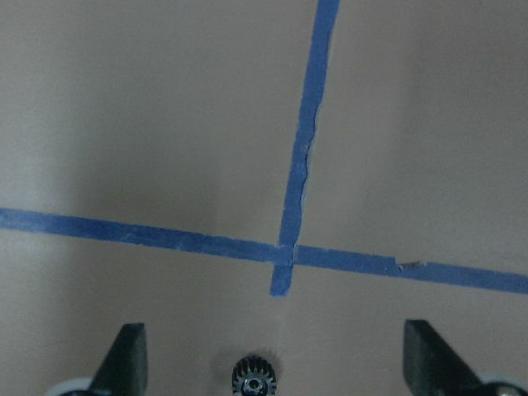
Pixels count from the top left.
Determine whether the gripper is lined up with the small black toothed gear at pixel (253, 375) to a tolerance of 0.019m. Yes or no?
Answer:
No
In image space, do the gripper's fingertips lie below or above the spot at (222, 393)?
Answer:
Above
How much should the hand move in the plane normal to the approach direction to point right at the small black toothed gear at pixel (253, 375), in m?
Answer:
0.006m to the left, 0.044m down
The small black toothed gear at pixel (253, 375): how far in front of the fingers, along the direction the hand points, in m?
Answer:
Roughly 0.042m
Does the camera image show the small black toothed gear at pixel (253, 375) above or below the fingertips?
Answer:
Below
